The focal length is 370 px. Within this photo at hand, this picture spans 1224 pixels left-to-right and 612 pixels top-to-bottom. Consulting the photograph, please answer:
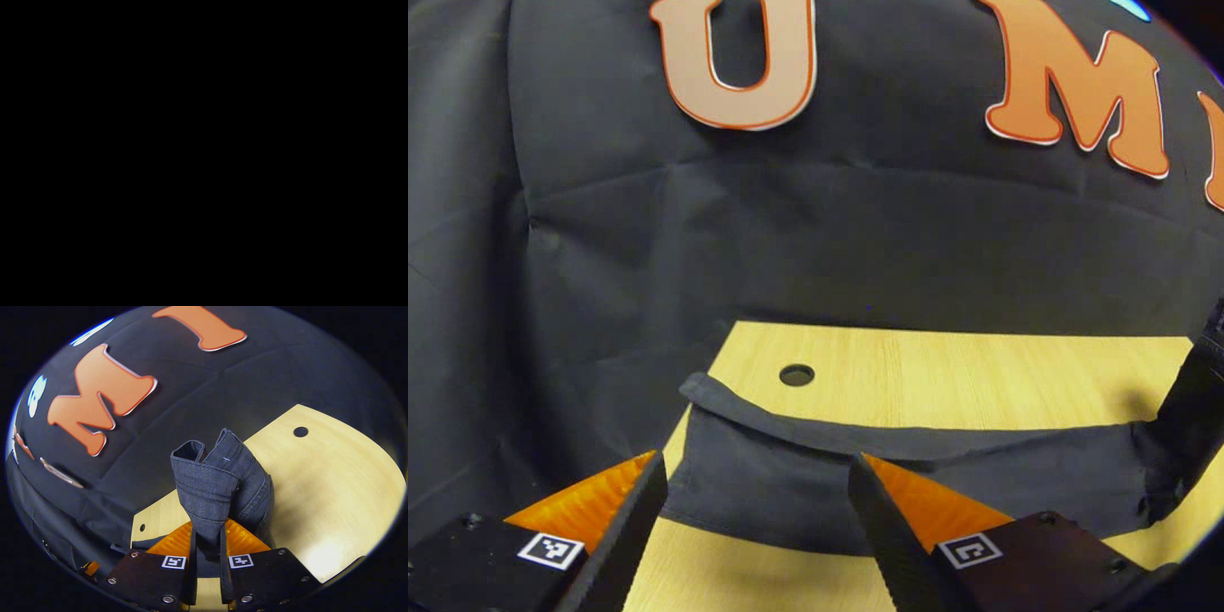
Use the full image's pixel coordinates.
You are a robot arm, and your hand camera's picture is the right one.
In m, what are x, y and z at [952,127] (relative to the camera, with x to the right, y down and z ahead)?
(0.188, -0.259, 0.394)

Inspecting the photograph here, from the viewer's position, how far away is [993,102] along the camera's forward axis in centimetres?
35.9

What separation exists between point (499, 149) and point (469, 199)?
12.3cm

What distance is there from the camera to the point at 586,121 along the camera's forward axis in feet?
1.397

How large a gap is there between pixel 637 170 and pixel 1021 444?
688mm

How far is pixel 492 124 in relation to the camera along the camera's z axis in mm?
341

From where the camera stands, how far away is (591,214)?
0.509 metres

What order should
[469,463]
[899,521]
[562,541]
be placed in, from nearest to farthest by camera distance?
[562,541] < [899,521] < [469,463]

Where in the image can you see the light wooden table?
(961, 371)

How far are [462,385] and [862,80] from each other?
2.436ft

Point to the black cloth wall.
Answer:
[770,236]

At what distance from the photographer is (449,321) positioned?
0.317 m

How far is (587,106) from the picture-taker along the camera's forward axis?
41.1 cm

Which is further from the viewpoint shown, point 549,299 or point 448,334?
point 549,299

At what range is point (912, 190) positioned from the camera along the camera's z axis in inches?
17.97

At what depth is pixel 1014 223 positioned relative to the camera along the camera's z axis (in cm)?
46.1

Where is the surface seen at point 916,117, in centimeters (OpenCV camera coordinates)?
(13.9, -27.0, 39.5)

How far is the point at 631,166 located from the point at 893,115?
1.330 ft

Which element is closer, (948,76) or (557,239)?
(948,76)
